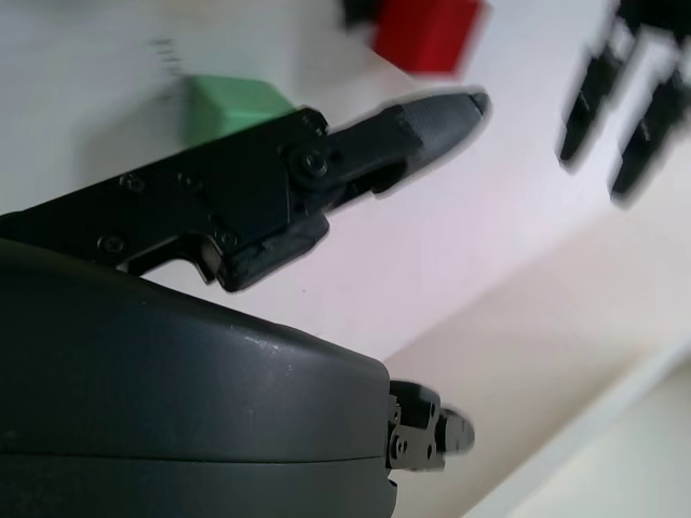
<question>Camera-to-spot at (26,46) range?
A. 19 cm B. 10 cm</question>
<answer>A.</answer>
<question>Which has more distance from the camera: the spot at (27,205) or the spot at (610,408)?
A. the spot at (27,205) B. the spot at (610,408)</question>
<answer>B.</answer>
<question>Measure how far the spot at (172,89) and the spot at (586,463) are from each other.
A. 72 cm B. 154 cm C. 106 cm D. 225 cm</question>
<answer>A.</answer>
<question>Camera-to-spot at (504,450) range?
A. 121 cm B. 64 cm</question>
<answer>B.</answer>
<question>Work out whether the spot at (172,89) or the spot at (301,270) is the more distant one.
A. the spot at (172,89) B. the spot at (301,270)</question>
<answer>B.</answer>
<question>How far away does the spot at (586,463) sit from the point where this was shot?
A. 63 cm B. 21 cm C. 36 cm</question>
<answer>A.</answer>
